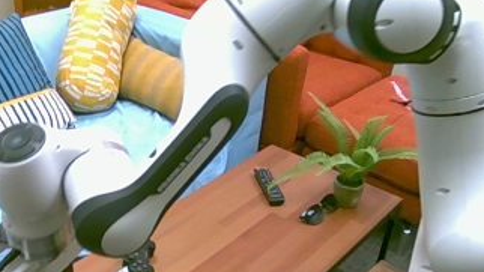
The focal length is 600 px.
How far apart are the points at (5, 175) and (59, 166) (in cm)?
6.5
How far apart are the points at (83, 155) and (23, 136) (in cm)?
7.5
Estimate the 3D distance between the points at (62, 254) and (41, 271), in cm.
4.3
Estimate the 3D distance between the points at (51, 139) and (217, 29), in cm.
22.6
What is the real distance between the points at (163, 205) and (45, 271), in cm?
24.4
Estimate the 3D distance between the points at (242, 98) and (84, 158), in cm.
20.4
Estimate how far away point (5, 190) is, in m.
0.706
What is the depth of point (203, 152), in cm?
66.6
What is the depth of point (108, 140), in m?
0.746
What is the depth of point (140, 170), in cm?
67.0
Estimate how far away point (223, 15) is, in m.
0.641
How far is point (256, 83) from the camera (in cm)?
67.0
